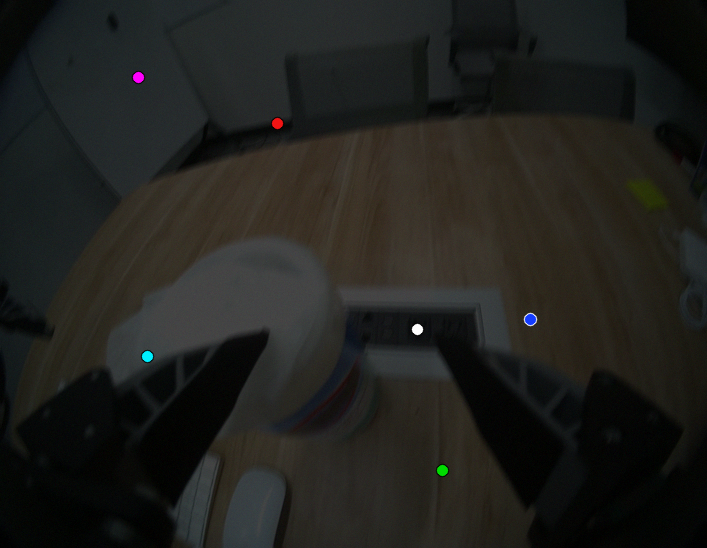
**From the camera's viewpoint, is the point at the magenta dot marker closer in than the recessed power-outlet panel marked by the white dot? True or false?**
false

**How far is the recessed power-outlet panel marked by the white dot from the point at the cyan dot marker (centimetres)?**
28.1

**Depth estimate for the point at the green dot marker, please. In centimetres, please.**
23.5

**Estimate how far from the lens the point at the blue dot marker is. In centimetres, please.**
30.7

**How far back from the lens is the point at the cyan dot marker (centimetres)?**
12.5

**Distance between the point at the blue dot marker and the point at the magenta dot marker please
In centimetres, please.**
260.9

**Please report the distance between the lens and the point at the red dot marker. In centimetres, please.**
238.3

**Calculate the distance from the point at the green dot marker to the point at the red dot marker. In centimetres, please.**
274.2

